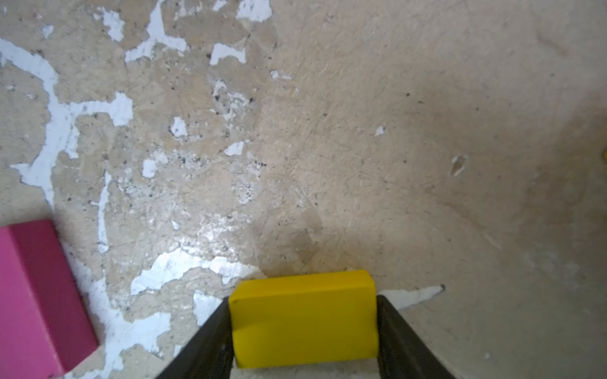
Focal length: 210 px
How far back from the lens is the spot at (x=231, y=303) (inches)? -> 3.3 in
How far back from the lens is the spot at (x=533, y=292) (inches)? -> 3.9 in
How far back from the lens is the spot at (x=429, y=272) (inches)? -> 3.8 in
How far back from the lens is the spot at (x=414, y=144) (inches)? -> 3.8 in
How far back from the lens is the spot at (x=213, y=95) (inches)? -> 3.7 in
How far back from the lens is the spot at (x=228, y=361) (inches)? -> 3.4 in
